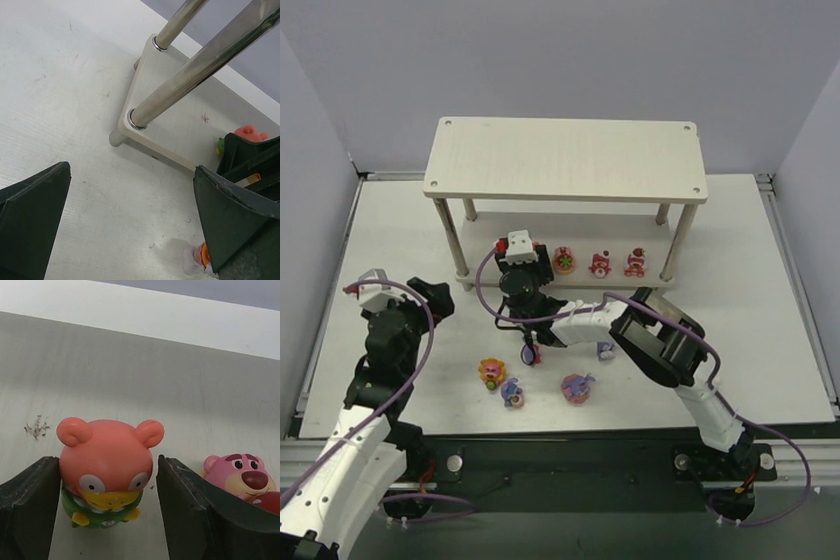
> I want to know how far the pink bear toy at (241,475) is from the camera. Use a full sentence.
The camera sees the pink bear toy at (241,475) at a depth of 15.7 cm.
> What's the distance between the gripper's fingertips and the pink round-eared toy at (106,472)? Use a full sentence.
The straight-line distance between the gripper tips and the pink round-eared toy at (106,472) is 2.5 cm.
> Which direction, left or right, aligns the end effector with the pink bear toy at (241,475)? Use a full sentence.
Relative to my fingers, the pink bear toy at (241,475) is on my right.
